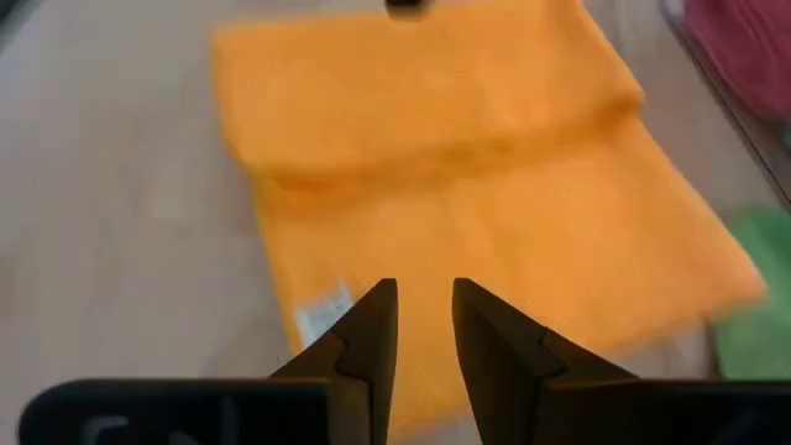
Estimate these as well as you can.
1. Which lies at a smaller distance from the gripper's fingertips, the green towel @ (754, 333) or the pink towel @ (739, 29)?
the green towel
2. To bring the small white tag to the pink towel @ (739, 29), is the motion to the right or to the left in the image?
right
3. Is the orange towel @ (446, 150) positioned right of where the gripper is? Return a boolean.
true
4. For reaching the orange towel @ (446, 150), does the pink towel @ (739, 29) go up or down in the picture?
down
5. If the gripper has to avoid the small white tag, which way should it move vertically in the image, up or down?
up
